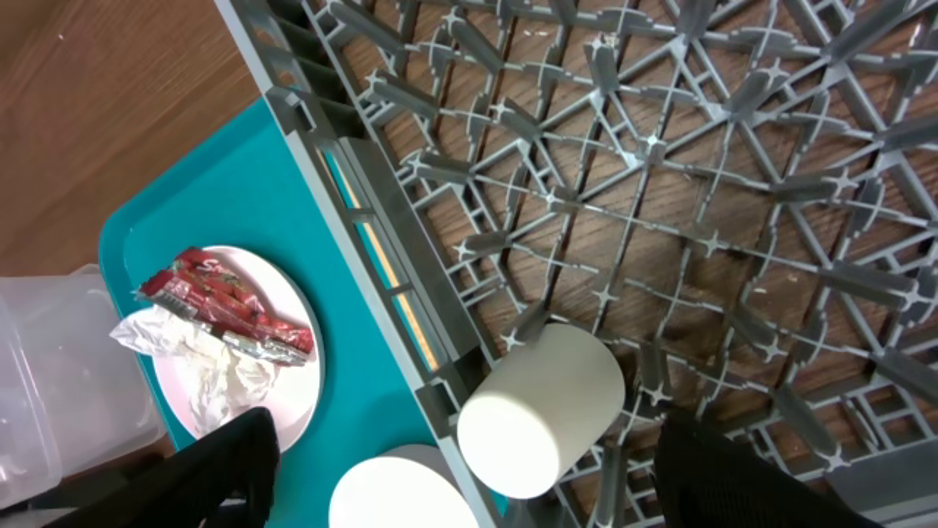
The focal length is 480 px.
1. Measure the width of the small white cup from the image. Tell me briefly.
Probably around 63 millimeters.
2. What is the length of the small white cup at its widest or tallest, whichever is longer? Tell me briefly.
Estimated 104 millimeters.
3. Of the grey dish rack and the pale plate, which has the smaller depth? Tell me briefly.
The grey dish rack is in front.
